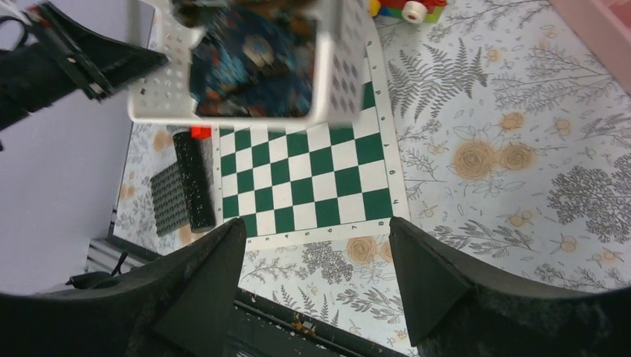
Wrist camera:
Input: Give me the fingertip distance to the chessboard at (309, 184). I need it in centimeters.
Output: 32.0 cm
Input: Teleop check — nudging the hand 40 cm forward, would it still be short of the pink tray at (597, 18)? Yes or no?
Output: no
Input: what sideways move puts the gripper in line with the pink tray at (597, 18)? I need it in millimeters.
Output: 230 mm to the right
